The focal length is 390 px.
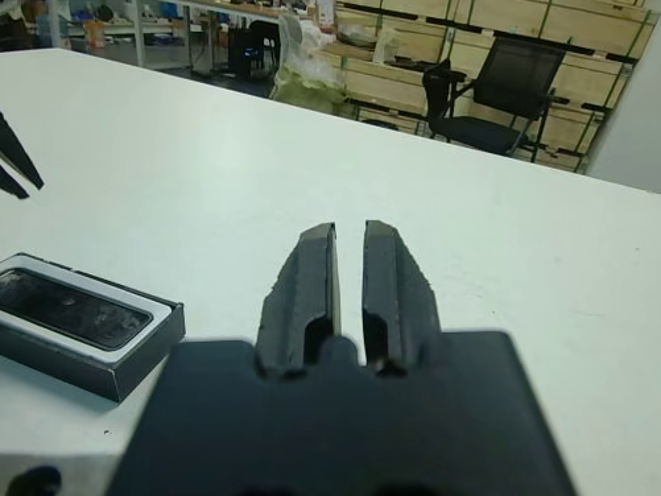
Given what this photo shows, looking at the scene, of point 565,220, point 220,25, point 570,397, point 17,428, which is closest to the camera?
point 17,428

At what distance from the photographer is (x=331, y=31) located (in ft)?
9.061

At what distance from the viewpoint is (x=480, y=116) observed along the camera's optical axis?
7.999 feet

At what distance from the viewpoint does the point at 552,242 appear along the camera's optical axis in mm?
376

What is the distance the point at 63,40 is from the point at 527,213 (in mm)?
4066

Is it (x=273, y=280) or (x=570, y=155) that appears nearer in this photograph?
(x=273, y=280)

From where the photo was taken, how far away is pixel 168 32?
3910 millimetres

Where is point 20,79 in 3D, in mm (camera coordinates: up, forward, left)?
(253, 603, 465)

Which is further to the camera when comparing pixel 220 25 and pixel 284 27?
pixel 220 25

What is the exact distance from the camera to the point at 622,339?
0.860ft

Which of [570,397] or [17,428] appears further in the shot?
[570,397]

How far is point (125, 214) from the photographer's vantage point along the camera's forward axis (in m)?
0.322

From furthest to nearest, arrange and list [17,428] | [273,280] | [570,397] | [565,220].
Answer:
[565,220] → [273,280] → [570,397] → [17,428]

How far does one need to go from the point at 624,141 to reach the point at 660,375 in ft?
8.221

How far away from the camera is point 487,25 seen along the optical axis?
2344 mm

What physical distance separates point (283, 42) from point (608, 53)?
6.425ft

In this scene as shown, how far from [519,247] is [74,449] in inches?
13.78

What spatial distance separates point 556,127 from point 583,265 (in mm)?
2507

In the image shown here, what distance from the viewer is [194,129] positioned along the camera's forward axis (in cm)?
51.4

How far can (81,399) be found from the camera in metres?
0.182

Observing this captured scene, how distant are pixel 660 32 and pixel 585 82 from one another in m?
0.410

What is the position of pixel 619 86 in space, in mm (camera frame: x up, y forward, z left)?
(948, 2198, -1692)

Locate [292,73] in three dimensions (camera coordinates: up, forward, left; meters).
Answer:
(1.106, 2.493, 0.240)
